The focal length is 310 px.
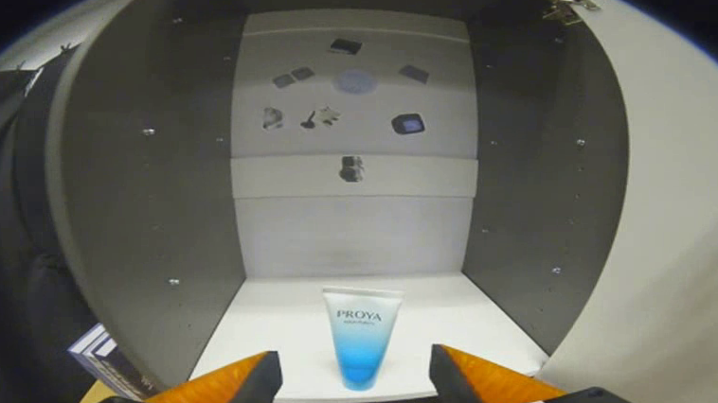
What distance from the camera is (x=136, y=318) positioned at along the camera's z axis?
0.182 m

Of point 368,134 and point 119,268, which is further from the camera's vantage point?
point 368,134

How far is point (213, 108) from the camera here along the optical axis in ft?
1.141

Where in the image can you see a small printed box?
(105, 359)

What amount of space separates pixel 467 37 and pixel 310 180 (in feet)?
1.244

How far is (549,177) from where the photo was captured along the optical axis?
286mm

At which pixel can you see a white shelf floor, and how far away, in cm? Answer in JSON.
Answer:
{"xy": [459, 315], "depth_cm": 36.2}

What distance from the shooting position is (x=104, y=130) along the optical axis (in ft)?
0.502

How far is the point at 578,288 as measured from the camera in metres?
0.230

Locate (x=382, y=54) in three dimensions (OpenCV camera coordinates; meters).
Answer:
(0.036, -0.262, 0.426)

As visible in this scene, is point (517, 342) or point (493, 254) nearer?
point (517, 342)

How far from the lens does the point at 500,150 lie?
0.387m

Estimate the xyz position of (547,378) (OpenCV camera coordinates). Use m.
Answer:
(0.201, 0.198, 0.225)

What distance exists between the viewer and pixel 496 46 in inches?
13.89

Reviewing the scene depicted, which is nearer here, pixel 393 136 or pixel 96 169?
pixel 96 169

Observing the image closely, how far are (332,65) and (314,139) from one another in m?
0.135

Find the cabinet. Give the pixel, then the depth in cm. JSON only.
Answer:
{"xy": [157, 183], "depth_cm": 23.3}

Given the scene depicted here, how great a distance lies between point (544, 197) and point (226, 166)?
40.5 centimetres

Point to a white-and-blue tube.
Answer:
(361, 337)

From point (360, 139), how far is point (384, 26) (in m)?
0.224

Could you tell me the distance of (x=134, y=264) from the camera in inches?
7.57
